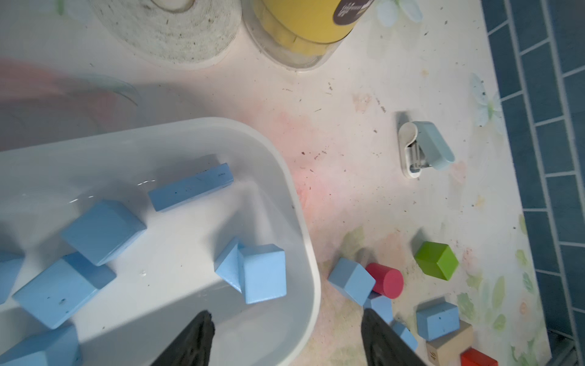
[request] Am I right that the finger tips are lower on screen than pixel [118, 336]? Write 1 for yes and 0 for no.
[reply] 0
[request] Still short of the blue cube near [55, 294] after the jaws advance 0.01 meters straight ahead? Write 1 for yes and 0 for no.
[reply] 1
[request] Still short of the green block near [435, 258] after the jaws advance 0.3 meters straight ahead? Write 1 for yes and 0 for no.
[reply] 0
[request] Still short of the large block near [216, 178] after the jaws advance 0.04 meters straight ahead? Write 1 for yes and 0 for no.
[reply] 1
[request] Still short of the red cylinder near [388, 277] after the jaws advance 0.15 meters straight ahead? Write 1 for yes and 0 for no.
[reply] 0
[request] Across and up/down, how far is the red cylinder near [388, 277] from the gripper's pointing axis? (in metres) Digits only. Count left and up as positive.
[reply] (-0.108, -0.081)
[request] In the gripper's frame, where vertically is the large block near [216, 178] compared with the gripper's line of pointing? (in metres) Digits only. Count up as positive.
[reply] +0.026
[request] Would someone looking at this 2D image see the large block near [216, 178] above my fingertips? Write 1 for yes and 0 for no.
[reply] 1
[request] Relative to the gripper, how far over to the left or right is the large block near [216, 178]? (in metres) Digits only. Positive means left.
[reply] +0.055
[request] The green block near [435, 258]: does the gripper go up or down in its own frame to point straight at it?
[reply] down
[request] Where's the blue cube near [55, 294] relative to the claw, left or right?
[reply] left
